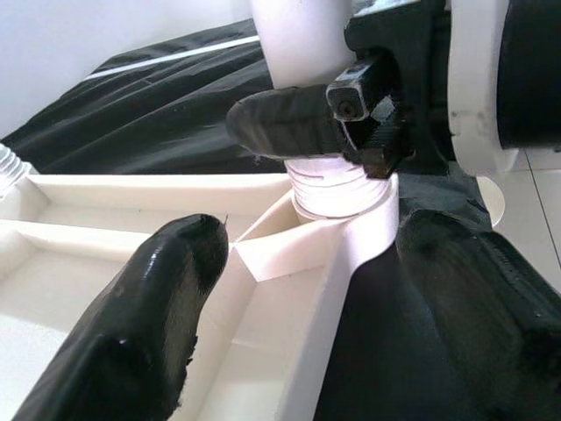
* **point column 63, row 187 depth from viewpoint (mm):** 321
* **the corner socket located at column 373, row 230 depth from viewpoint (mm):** 182
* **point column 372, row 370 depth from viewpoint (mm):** 149
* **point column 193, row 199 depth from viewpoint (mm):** 272
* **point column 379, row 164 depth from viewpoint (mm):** 114
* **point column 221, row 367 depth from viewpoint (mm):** 173
